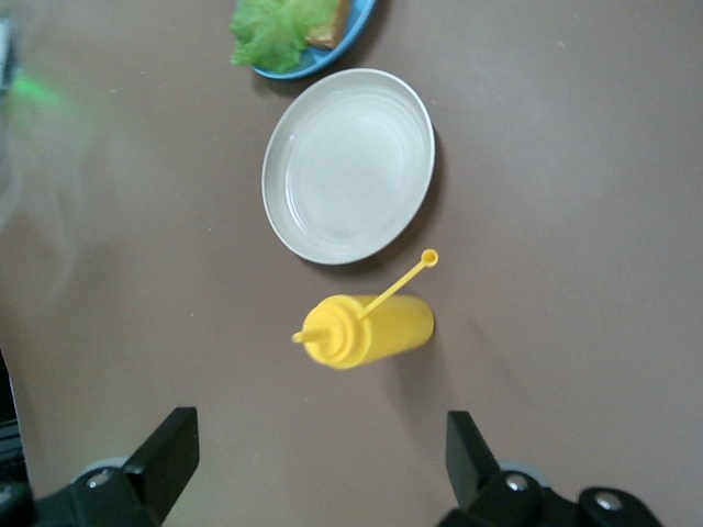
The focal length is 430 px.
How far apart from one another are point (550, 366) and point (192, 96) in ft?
1.805

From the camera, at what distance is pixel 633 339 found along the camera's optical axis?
0.311 m

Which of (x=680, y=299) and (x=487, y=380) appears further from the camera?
(x=487, y=380)

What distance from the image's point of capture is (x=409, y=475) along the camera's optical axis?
38.5 cm

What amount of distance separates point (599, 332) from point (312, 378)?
270mm

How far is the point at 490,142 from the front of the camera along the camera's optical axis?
379 mm

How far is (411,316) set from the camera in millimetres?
336

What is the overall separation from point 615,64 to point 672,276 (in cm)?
17.3

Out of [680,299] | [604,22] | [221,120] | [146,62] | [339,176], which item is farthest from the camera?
[146,62]

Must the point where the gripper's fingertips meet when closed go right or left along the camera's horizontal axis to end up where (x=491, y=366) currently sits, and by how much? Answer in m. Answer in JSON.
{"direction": "right", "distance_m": 0.127}

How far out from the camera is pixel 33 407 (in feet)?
2.307

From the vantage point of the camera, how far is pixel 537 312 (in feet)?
1.134

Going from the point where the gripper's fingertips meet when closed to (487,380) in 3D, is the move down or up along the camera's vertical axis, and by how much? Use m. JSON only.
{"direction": "down", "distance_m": 0.038}

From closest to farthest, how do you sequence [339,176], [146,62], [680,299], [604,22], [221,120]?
[680,299] < [604,22] < [339,176] < [221,120] < [146,62]

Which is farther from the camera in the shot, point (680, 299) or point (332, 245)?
point (332, 245)

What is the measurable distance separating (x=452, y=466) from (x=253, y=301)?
1.271 ft

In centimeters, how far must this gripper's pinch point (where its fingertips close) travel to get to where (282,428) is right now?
32.4

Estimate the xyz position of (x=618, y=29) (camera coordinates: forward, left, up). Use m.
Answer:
(0.338, -0.212, 0.190)

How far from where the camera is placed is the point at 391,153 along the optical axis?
0.421 m

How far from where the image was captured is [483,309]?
1.205ft

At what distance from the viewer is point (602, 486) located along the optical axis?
0.310 m

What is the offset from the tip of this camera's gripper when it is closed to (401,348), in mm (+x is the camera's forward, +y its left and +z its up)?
(177, -49, -7)

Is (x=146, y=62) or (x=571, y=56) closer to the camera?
(x=571, y=56)

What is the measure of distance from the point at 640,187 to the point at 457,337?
7.31 inches

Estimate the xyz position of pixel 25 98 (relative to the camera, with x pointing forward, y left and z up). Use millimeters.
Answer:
(820, 639, 326)

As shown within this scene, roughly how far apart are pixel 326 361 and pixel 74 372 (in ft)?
1.907

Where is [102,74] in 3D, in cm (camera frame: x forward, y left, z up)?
(69.7, 41.6, 31.7)
